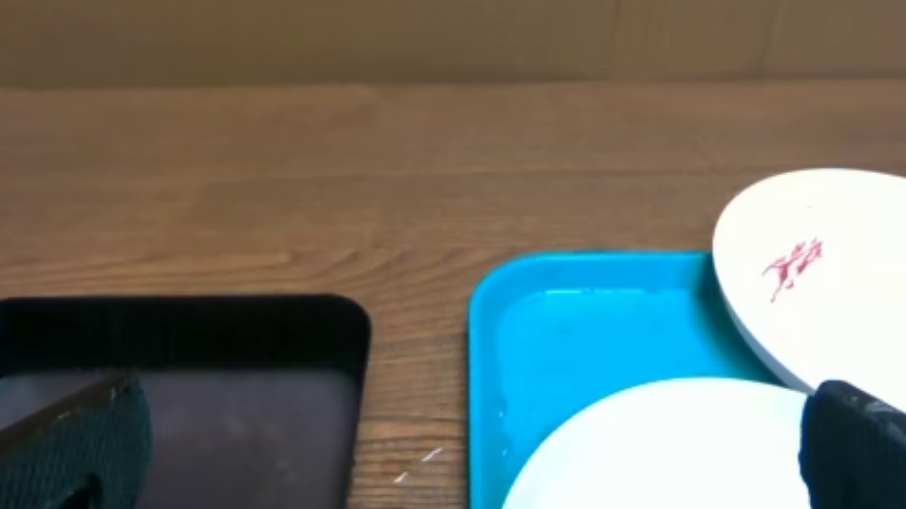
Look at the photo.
Q: left shift needed to align gripper with the tray at x=524, y=341?
A: no
Q: Estimate how much forward motion is left before the fingertips draw even with the tray at x=524, y=341. Use a full sentence.
A: The forward distance from the fingertips along the gripper's axis to the tray at x=524, y=341 is 0.190 m.
